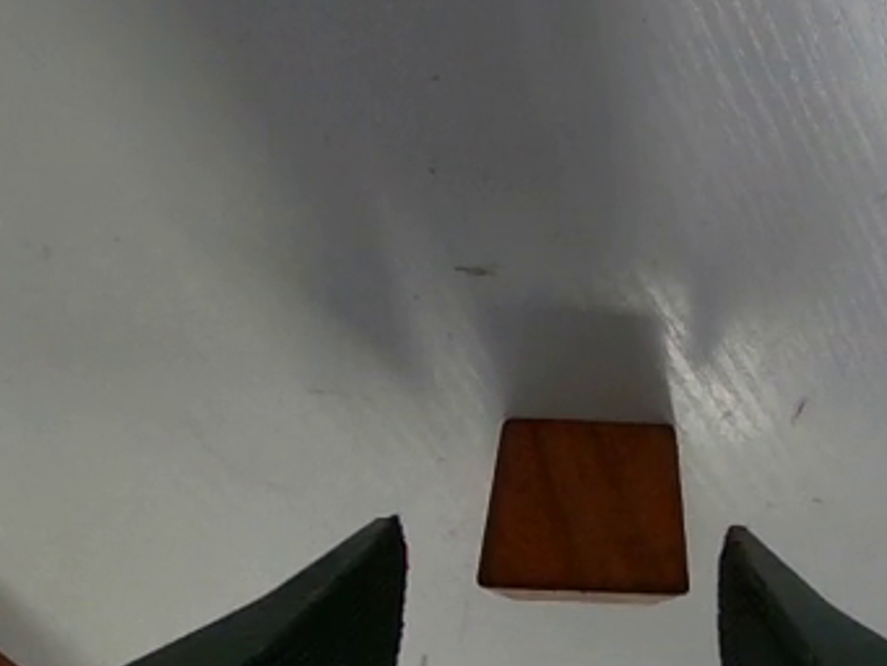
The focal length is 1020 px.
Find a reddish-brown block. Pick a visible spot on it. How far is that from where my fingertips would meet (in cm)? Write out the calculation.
Where the fingertips would meet: pixel (556, 541), depth ≈ 14.9 cm
Reddish-brown block: pixel (583, 506), depth ≈ 16.0 cm
Ahead = object depth − fingertip depth = 16.0 − 14.9 = 1.1 cm
Right of the fingertips ≈ 0.4 cm
Down from the fingertips ≈ -0.4 cm
Total distance = √(ahead² + right² + down²) = √(1.1² + 0.4² + (-0.4)²) = 1.2 cm
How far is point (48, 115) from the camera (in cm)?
14.5
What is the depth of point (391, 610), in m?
0.136
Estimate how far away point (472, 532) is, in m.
0.188
